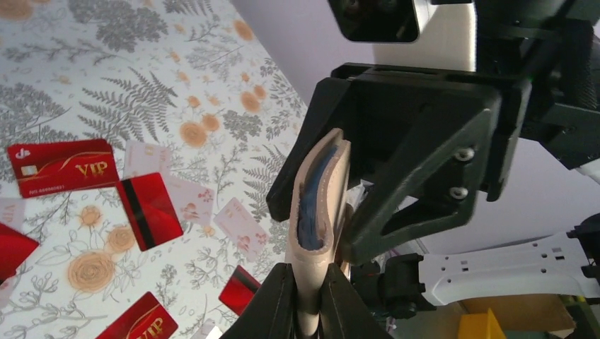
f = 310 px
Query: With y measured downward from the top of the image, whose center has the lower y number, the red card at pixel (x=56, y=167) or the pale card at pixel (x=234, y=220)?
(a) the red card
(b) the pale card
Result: (a) the red card
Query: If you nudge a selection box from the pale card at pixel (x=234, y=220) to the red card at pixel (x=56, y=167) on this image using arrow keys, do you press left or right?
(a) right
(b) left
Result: (b) left
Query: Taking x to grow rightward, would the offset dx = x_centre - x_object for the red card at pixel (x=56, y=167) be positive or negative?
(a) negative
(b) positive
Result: (b) positive
